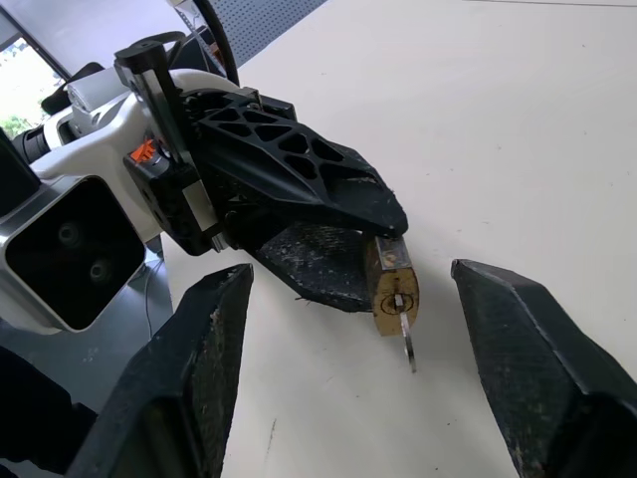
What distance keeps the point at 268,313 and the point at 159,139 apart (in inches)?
5.28

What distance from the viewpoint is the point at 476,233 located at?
19.5 centimetres

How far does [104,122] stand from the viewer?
15.5 centimetres

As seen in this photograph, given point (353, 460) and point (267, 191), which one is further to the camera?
point (353, 460)

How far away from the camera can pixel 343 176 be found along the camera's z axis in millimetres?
103

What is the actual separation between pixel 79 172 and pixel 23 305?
0.043m

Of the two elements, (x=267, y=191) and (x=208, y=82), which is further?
(x=208, y=82)

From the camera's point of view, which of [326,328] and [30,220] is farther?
[326,328]

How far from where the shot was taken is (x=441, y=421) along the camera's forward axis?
14.9 centimetres

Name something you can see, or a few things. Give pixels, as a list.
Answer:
- thin key [407,338]

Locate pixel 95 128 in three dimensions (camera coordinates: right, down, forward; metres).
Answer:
(-0.088, -0.045, 0.158)

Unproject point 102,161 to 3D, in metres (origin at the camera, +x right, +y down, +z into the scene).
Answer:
(-0.071, -0.026, 0.130)

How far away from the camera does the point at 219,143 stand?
0.117 m

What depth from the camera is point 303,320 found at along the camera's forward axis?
8.52 inches

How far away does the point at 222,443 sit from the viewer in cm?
7.5

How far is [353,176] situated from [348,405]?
4.49 inches

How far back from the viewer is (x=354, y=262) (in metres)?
0.123

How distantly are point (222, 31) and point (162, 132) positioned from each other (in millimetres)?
68
